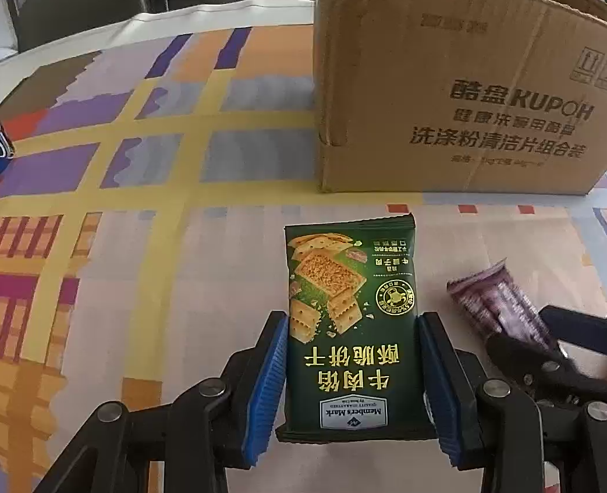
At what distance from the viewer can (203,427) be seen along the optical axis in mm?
69

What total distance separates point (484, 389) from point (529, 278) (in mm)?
155

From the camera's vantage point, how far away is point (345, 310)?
11.9 cm

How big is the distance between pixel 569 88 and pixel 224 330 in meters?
0.238

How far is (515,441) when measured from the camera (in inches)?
2.16

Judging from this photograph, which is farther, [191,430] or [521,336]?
[521,336]

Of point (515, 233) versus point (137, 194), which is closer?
point (515, 233)

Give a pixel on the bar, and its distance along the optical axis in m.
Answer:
[486,301], 0.172 m

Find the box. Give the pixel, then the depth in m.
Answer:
(474, 80), 0.154 m

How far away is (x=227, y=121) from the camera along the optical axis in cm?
29.0

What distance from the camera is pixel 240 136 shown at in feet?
0.907

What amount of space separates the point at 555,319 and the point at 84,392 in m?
0.260

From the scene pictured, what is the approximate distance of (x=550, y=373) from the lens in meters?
0.107

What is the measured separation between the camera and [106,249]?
215mm

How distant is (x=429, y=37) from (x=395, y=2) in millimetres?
25

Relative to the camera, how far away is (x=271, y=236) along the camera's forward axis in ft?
0.716

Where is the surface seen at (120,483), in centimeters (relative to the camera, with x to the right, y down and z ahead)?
(-3.9, 4.8, 5.4)

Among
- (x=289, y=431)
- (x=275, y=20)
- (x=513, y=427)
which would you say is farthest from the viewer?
(x=275, y=20)

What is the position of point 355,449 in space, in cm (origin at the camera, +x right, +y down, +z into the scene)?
(2.1, 9.5, 14.6)

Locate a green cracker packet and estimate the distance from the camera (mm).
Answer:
[352, 330], 115 mm
